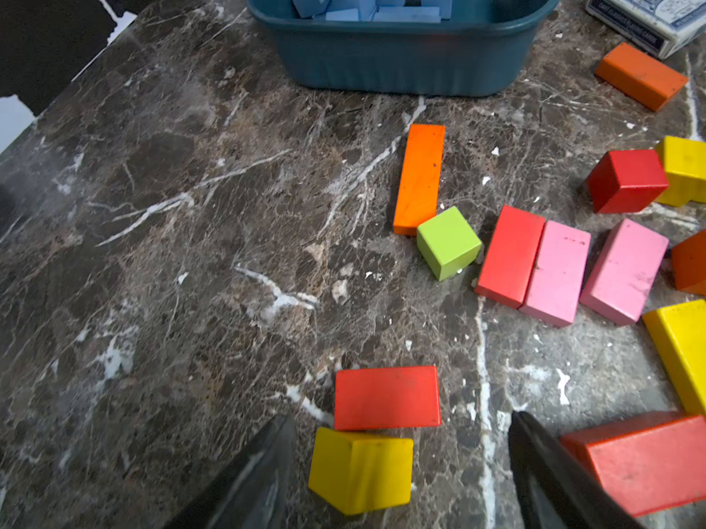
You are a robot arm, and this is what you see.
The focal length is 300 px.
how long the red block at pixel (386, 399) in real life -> 5.9 cm.
